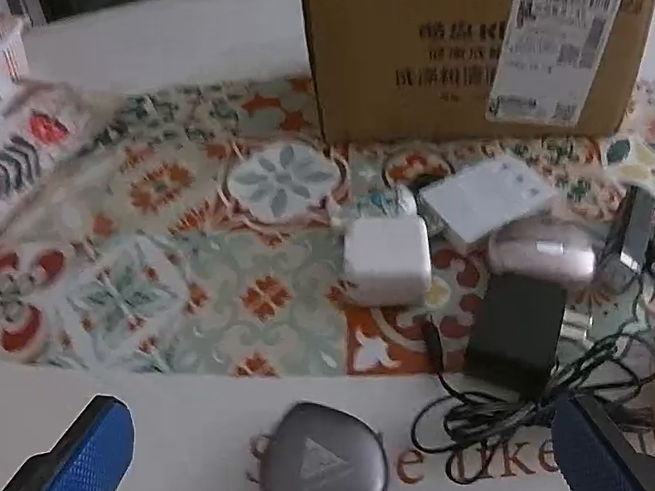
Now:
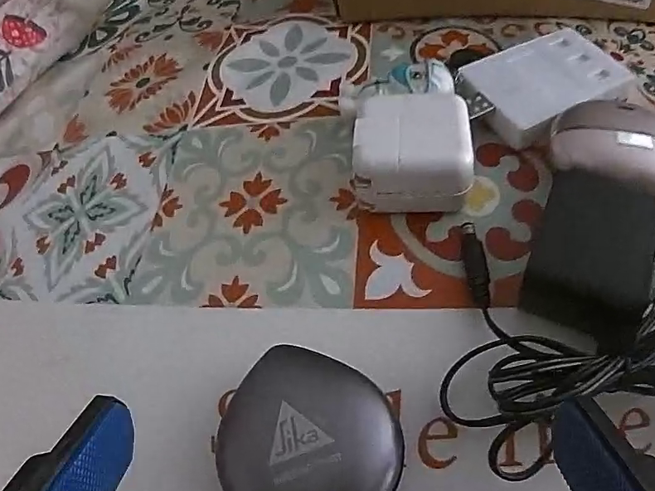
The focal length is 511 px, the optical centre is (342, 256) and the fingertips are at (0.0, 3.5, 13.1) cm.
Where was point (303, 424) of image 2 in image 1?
[323, 452]
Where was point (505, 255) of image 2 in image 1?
[453, 335]
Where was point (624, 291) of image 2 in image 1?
[535, 359]
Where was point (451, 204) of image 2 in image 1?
[415, 299]
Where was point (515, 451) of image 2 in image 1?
[464, 467]
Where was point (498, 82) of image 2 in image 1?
[450, 203]
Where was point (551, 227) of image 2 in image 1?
[486, 315]
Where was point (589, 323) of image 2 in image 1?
[512, 380]
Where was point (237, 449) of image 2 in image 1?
[275, 471]
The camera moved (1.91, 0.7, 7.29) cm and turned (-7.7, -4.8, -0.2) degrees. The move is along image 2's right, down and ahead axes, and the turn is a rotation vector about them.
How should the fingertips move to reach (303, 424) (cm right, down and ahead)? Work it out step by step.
Match in image 1: (323, 452)
Lens distortion: small
Corrected for the turn = (323, 452) rotated by (7.7, 4.8, 0.2) degrees = (365, 377)
Shift in x = 365 - 303 = 62 px
Pixels from centre = 365 - 342 = 23 px
Depth = (focal length · move right - pixels from centre · move ahead) / shift = (511 · 1.91 - 23 · 7.29) / 62 = (976.01 - 167.67) / 62 = 808.34 / 62 = 13.0 cm
Right of the camera ≈ -1.1 cm
Down from the camera ≈ 4.5 cm
Offset = (right, down, depth) - fingertips = (-1.1, 4.5, 13.0) - (0.0, 3.5, 13.1) = (-1.1, 1.0, -0.1) cm
If I closed now, would that point be between the fingertips? yes
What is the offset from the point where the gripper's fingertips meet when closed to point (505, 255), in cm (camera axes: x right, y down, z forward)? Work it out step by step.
Match in image 1: (453, 335)
Lens distortion: too large to triangulate
Depth by eye ≈ 18.4 cm
Right of the camera ≈ 6.1 cm
Down from the camera ≈ 0.0 cm
Offset = (right, down, depth) - fingertips = (6.1, 0.0, 18.4) - (0.0, 3.5, 13.1) = (6.1, -3.5, 5.3) cm
If I closed now, would that point be between the fingertips? no
